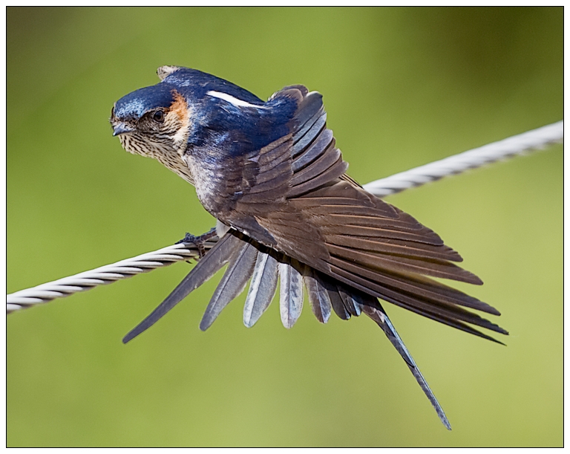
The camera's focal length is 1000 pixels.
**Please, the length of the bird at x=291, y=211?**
6.5 in

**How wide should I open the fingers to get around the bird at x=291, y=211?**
4.3 in

